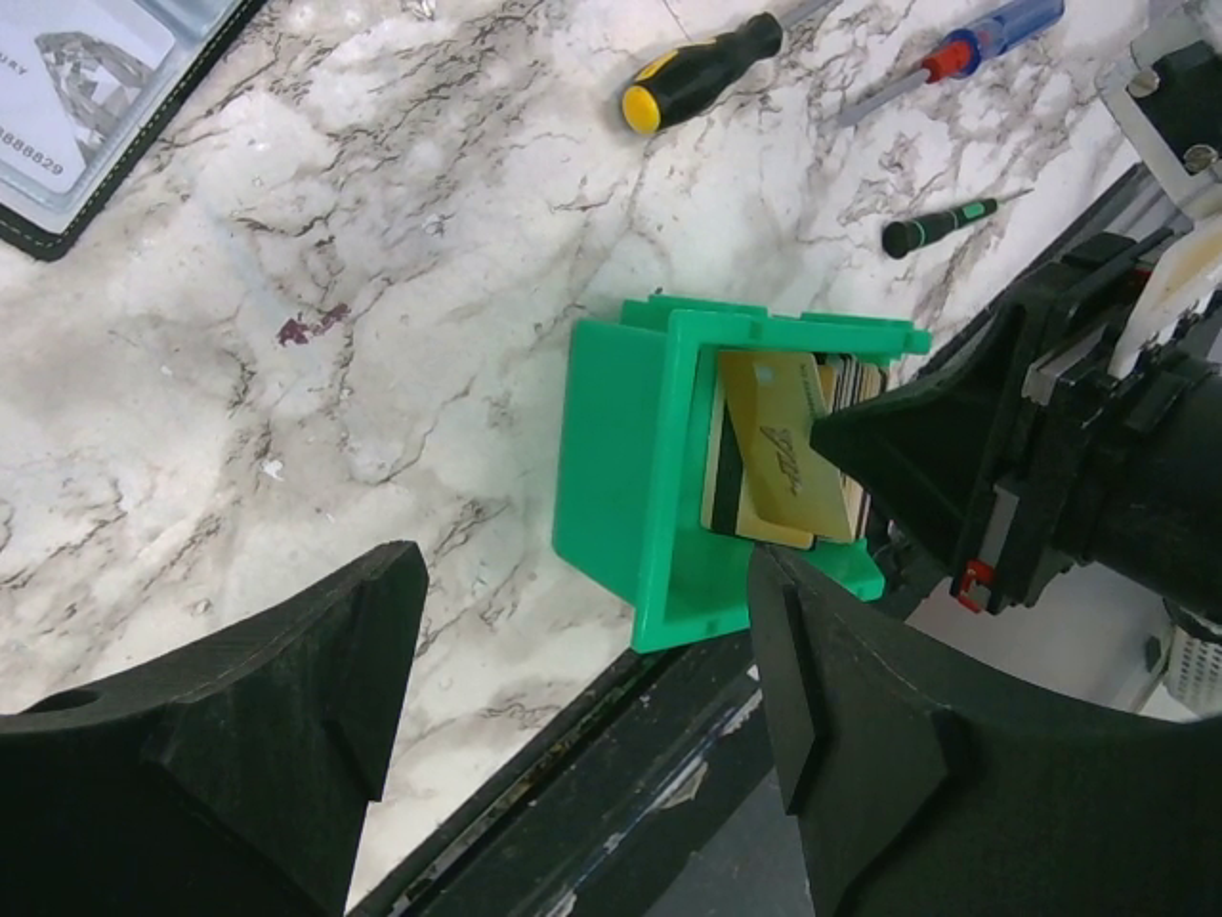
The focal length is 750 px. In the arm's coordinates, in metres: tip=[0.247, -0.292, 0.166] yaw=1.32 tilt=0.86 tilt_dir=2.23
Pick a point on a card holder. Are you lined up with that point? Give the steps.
Card holder: at (96, 71)
Going straight down, the gripper lands at: (357, 440)
Offset right in the picture ≈ -0.064 m
Offset up in the picture ≈ 0.109 m
Picture right, in the arm's axes = (cos(yaw), sin(yaw)) = (cos(1.32), sin(1.32)) = (0.248, 0.969)
Picture up, in the arm's axes = (-sin(yaw), cos(yaw)) = (-0.969, 0.248)
Move = offset right * picture right + offset up * picture up = -0.064 * (0.248, 0.969) + 0.109 * (-0.969, 0.248) = (-0.121, -0.035) m
Target = tip + move = (0.247, -0.292) + (-0.121, -0.035) = (0.126, -0.327) m
Distance to move = sqrt((-0.121)^2 + (-0.035)^2) = 0.126 m
Lined up (within 0.02 m)? 0.126 >= 0.02, so no
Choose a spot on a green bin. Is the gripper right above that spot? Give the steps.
Green bin: at (642, 371)
Going straight down, the gripper lands at: (357, 440)
Offset right in the picture ≈ 0.085 m
Offset up in the picture ≈ 0.024 m
Picture right, in the arm's axes = (cos(yaw), sin(yaw)) = (cos(1.32), sin(1.32)) = (0.248, 0.969)
Picture up, in the arm's axes = (-sin(yaw), cos(yaw)) = (-0.969, 0.248)
Move = offset right * picture right + offset up * picture up = 0.085 * (0.248, 0.969) + 0.024 * (-0.969, 0.248) = (-0.002, 0.088) m
Target = tip + move = (0.247, -0.292) + (-0.002, 0.088) = (0.245, -0.204) m
Distance to move = sqrt((-0.002)^2 + 0.088^2) = 0.088 m
Lined up (within 0.02 m)? 0.088 >= 0.02, so no
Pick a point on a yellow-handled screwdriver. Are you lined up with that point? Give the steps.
Yellow-handled screwdriver: at (690, 77)
Going straight down, the gripper lands at: (357, 440)
Offset right in the picture ≈ 0.126 m
Offset up in the picture ≈ 0.131 m
Picture right, in the arm's axes = (cos(yaw), sin(yaw)) = (cos(1.32), sin(1.32)) = (0.248, 0.969)
Picture up, in the arm's axes = (-sin(yaw), cos(yaw)) = (-0.969, 0.248)
Move = offset right * picture right + offset up * picture up = 0.126 * (0.248, 0.969) + 0.131 * (-0.969, 0.248) = (-0.096, 0.155) m
Target = tip + move = (0.247, -0.292) + (-0.096, 0.155) = (0.151, -0.137) m
Distance to move = sqrt((-0.096)^2 + 0.155^2) = 0.182 m
Lined up (within 0.02 m)? 0.182 >= 0.02, so no
